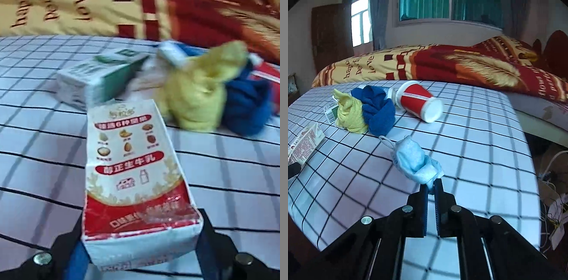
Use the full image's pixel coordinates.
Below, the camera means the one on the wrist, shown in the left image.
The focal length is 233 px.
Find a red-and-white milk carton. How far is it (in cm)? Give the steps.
Pixel: (136, 177)
Opposite edges: (85, 189), (184, 176)
Apparent size = sqrt((184 - 85)^2 + (189 - 176)^2) = 100 px
Actual size ≈ 4.7 cm
Distance from the camera = focal length * actual size / apparent size = 233 * 4.7 / 100 = 11.0 cm
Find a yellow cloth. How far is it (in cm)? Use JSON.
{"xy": [198, 93], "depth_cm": 20.0}
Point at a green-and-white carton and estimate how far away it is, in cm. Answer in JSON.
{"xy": [96, 78], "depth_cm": 23.0}
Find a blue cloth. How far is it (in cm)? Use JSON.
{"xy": [248, 105], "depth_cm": 21.5}
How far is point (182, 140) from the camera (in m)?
0.23
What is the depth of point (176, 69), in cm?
20.5
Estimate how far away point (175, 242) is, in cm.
9.6
